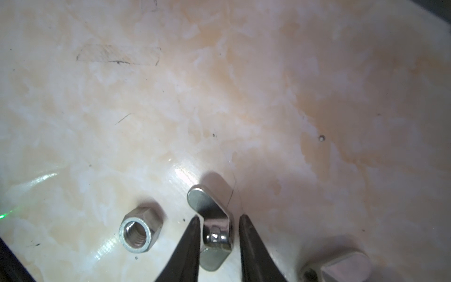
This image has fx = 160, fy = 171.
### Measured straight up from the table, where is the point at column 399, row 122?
0.0 cm

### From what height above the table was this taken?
10.4 cm

